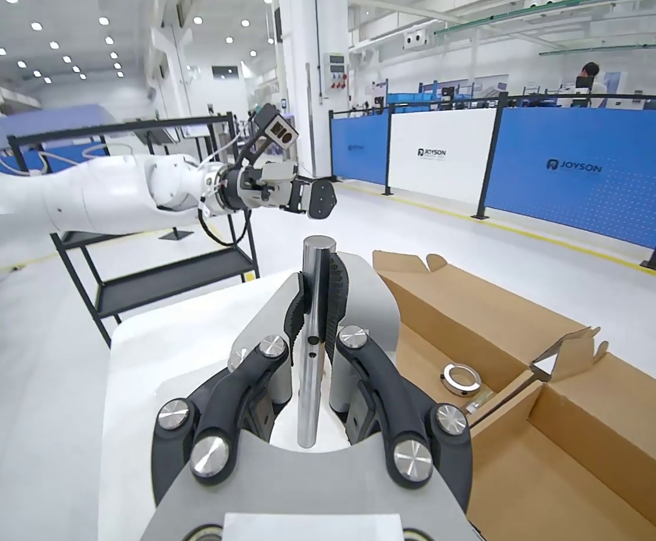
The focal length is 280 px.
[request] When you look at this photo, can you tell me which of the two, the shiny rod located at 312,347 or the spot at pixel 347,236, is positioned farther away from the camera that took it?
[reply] the spot at pixel 347,236
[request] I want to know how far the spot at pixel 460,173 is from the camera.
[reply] 298.5 cm
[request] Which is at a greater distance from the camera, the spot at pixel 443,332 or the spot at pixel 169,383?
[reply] the spot at pixel 443,332
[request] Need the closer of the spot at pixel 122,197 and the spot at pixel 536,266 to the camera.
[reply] the spot at pixel 122,197
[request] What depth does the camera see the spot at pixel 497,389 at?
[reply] 38.7 cm
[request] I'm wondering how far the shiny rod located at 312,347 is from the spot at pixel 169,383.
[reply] 26.3 cm
